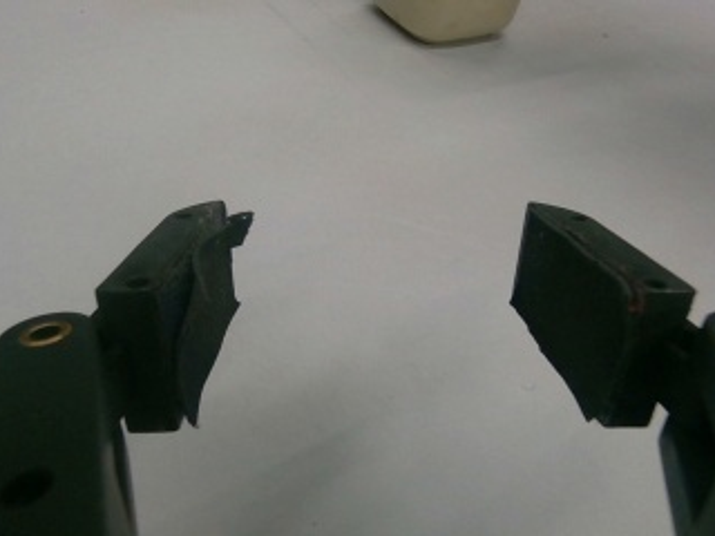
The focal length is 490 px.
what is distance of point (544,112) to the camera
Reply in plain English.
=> Seen from the camera, point (544,112) lies at a depth of 27.0 cm.
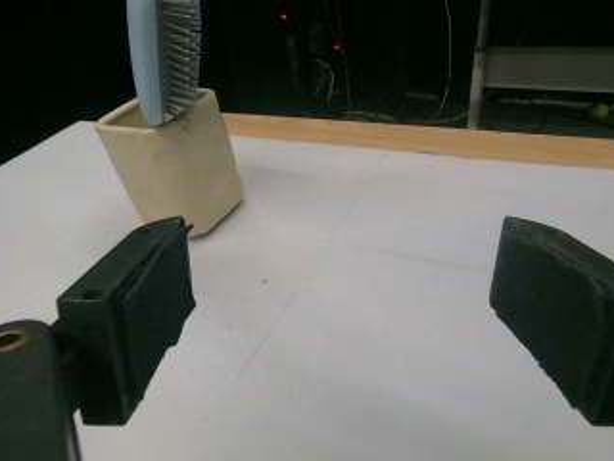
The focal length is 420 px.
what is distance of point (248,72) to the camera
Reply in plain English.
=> Seen from the camera, point (248,72) lies at a depth of 181.9 cm.
